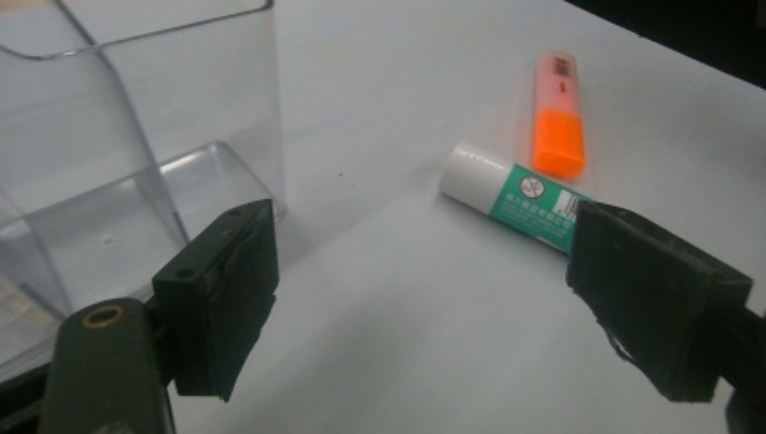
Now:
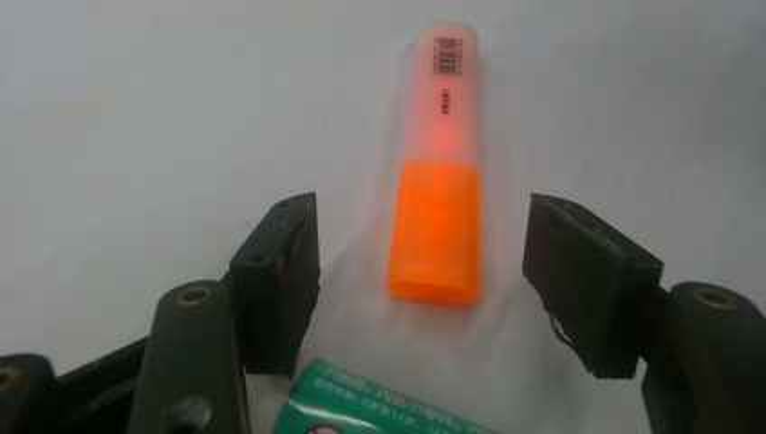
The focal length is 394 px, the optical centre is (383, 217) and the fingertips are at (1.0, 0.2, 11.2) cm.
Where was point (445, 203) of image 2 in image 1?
[567, 128]
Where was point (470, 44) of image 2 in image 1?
[573, 64]
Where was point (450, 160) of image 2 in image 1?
[568, 111]
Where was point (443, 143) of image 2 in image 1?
[563, 104]
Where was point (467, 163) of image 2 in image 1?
[576, 115]
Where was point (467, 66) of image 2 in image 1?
[572, 73]
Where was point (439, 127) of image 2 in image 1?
[560, 97]
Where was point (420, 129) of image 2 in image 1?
[549, 97]
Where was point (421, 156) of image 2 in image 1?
[552, 107]
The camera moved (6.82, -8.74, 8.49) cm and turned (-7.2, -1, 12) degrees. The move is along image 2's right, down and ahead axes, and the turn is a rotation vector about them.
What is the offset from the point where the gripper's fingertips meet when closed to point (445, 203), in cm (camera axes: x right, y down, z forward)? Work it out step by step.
In image 1: (567, 128)
Lens distortion: small
Corrected for the turn = (567, 128) rotated by (7.2, 1, -12) degrees = (555, 34)
Shift in y = 34 - 203 = -169 px
Pixels from centre = 34 - 217 = -183 px
Depth = (focal length * move down - pixels from centre * move ahead) / shift = (394 * (-8.74) - (-183) * 8.49) / (-169) = (-3443.56 - (-1553.67)) / (-169) = -1889.89 / (-169) = 11.2 cm
Right of the camera = (x - centre x) * depth / focal length = (445 - 383) * 11.2 / 394 = 1.8 cm
Down from the camera = (y - centre y) * depth / focal length = (203 - 217) * 11.2 / 394 = -0.4 cm
Offset = (right, down, depth) - fingertips = (1.8, -0.4, 11.2) - (1.0, 0.2, 11.2) = (0.8, -0.6, 0.0) cm
Would the fingertips close on that exact spot? yes
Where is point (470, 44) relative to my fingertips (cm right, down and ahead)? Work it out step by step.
In image 1: (573, 64)
Lens distortion: small
Corrected for the turn = (573, 64) rotated by (7.2, 1, -12) degrees = (550, -38)
Shift in y = -38 - 44 = -82 px
Pixels from centre = -38 - 217 = -255 px
Depth = (focal length * move down - pixels from centre * move ahead) / shift = (394 * (-8.74) - (-255) * 8.49) / (-82) = (-3443.56 - (-2164.95)) / (-82) = -1278.61 / (-82) = 15.6 cm
Right of the camera = (x - centre x) * depth / focal length = (470 - 383) * 15.6 / 394 = 3.4 cm
Down from the camera = (y - centre y) * depth / focal length = (44 - 217) * 15.6 / 394 = -6.8 cm
Offset = (right, down, depth) - fingertips = (3.4, -6.8, 15.6) - (1.0, 0.2, 11.2) = (2.4, -7.0, 4.4) cm
Would the fingertips close on that exact spot? no
